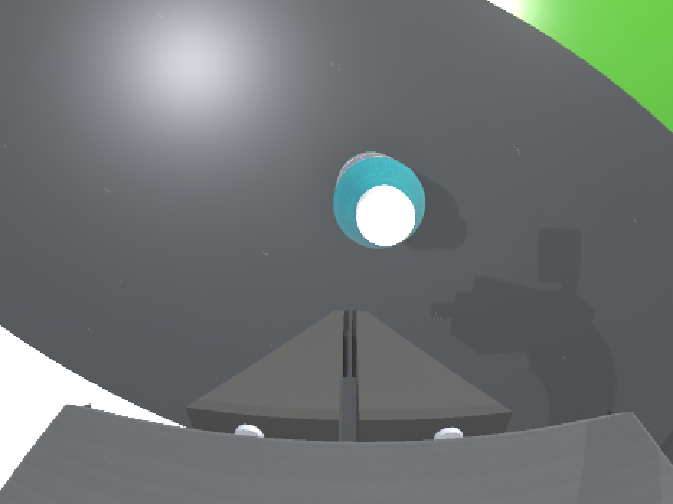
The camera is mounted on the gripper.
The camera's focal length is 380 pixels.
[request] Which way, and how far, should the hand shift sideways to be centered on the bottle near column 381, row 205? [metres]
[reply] Right: 0.015 metres.
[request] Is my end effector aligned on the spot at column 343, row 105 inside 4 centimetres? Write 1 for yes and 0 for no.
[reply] 0
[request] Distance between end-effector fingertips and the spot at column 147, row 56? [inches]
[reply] 12.2 inches.
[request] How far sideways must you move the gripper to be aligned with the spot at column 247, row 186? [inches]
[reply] Left: 3.5 inches.
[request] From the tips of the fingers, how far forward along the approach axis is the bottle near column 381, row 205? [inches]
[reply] 3.3 inches.
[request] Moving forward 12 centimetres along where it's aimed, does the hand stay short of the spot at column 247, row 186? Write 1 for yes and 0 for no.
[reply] 1
